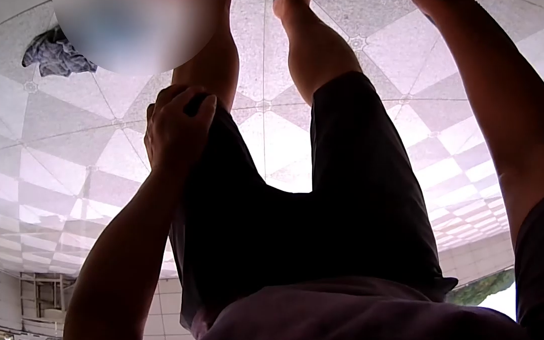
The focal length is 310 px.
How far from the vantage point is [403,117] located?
53.05 inches

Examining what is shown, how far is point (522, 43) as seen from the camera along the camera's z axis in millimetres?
916

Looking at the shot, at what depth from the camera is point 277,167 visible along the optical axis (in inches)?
64.10

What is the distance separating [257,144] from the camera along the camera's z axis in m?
1.410

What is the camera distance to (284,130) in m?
1.331

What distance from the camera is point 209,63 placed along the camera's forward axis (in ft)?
1.753

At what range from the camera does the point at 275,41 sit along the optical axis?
89.7 centimetres

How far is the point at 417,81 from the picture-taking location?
3.514 ft

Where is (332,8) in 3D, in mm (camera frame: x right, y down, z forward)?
(159, -477, 807)

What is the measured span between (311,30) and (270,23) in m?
0.314

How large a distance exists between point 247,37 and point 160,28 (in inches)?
11.69

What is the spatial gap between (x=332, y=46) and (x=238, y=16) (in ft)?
1.291

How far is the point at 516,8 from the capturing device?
740mm

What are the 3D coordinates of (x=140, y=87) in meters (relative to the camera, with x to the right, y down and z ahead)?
(-0.476, -0.281, 0.997)

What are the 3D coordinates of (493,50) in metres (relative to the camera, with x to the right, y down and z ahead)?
(0.227, -0.131, 0.247)
